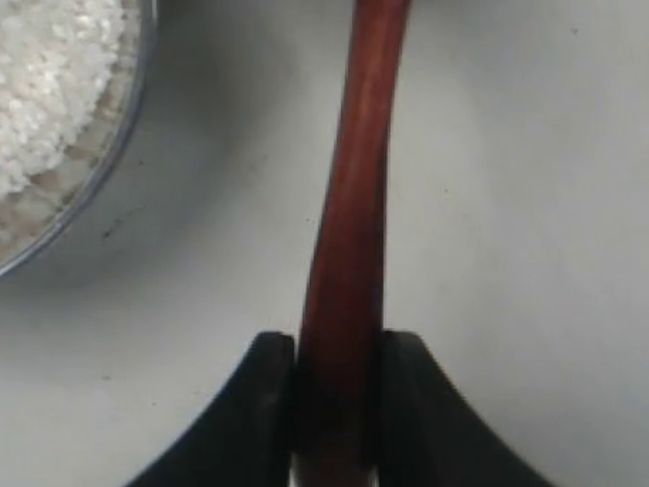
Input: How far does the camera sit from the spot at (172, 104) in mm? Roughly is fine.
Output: 205 millimetres
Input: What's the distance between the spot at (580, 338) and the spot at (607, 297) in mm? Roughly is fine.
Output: 20 millimetres
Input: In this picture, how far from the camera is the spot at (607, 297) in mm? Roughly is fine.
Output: 275 millimetres
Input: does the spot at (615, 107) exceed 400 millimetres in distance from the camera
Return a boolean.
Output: false
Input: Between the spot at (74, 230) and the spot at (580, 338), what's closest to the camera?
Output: the spot at (74, 230)
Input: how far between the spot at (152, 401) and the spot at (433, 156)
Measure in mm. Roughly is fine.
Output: 126 millimetres
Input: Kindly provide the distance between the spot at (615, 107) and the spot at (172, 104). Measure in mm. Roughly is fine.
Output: 150 millimetres
